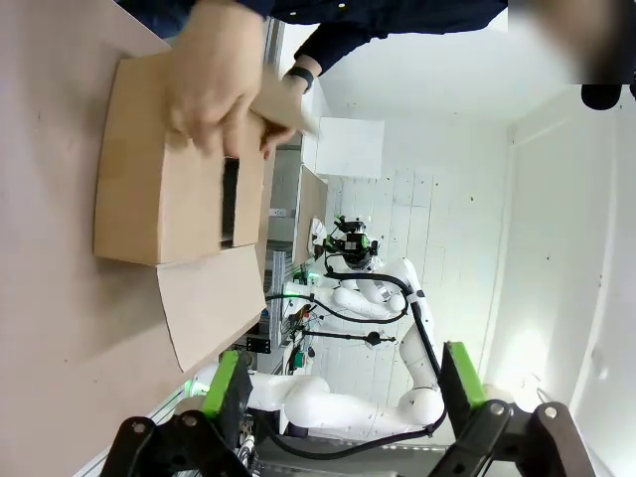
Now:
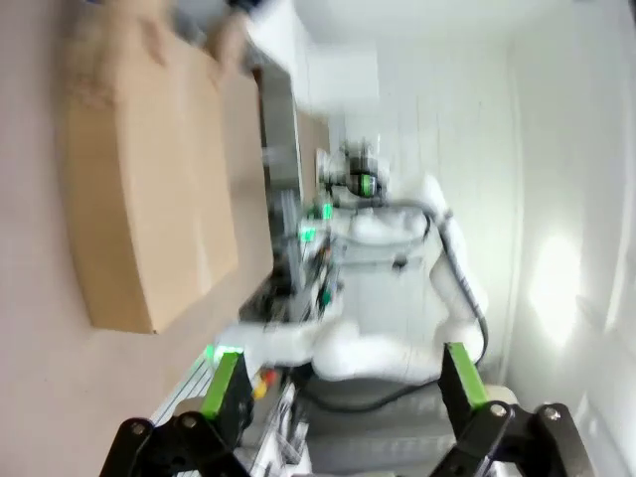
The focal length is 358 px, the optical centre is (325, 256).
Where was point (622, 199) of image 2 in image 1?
[595, 297]
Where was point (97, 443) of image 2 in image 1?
[91, 432]
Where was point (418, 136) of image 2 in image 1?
[409, 220]
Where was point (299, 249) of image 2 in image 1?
[281, 309]
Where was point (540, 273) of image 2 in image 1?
[508, 364]
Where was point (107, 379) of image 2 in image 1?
[112, 377]
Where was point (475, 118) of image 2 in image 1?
[465, 209]
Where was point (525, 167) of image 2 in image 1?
[506, 261]
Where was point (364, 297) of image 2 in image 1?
[333, 367]
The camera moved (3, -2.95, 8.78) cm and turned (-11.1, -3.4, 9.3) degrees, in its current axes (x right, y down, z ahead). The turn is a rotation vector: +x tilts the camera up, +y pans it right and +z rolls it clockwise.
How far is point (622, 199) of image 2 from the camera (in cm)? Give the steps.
Match in image 1: (595, 297)
Lens distortion: too large to triangulate
Depth by eye ~ 151.1 cm
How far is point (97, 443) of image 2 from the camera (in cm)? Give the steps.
Match in image 1: (91, 432)
Lens distortion: too large to triangulate
Depth by eye ~ 34.0 cm
